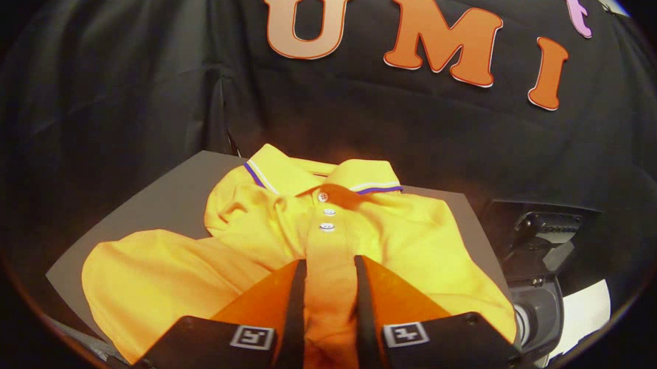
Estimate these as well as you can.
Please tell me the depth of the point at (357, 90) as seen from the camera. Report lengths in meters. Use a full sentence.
Measured from the camera, the point at (357, 90) is 0.762 meters away.

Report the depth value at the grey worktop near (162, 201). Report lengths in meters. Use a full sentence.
Looking through the camera, the grey worktop near (162, 201) is about 0.251 meters away.

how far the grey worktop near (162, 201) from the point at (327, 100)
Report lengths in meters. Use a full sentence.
The direct distance between the grey worktop near (162, 201) and the point at (327, 100) works out to 0.705 meters.

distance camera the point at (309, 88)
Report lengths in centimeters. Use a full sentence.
The depth of the point at (309, 88) is 80.3 centimeters.

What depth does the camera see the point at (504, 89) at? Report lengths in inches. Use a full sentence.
The depth of the point at (504, 89) is 23.9 inches.

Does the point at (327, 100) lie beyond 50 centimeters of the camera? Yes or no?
yes

